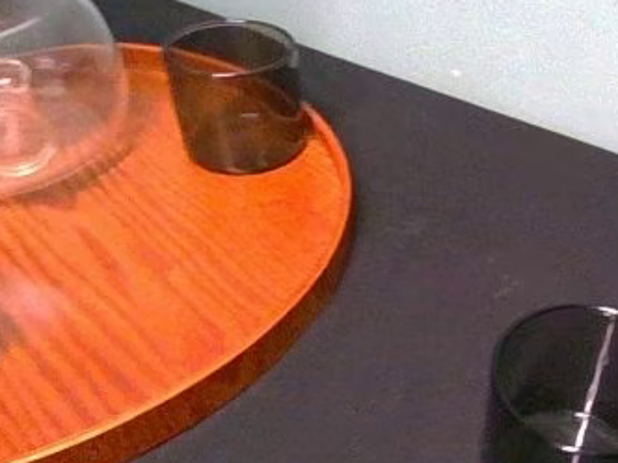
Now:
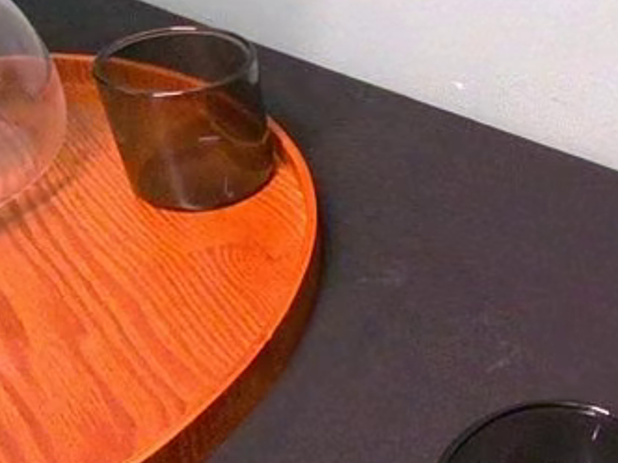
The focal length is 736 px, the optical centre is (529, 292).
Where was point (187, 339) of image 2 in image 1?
[252, 272]
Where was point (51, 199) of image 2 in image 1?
[119, 164]
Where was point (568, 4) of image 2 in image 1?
[551, 4]
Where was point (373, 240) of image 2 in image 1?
[393, 199]
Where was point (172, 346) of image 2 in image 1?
[241, 278]
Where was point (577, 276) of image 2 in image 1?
[562, 227]
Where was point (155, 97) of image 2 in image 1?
[213, 78]
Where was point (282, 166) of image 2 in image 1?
[311, 139]
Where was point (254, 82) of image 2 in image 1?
[293, 67]
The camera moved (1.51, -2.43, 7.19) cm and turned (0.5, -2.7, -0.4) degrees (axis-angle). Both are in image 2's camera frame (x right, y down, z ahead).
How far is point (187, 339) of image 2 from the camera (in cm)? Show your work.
In image 1: (252, 272)
Lens distortion: small
Without the rotation = (252, 272) rotated by (-0.5, 2.7, 0.4) degrees = (291, 277)
Shift in x = 291 - 187 = 104 px
Pixels from centre = 291 - 529 = -238 px
Depth = (focal length × move right - pixels from centre × move ahead) / shift = (736 × 1.51 - (-238) × 7.19) / 104 = (1111.36 - (-1711.22)) / 104 = 2822.58 / 104 = 27.1 cm
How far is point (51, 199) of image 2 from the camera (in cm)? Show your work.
In image 1: (119, 164)
Lens distortion: too large to triangulate
Estimated depth ≈ 32.7 cm
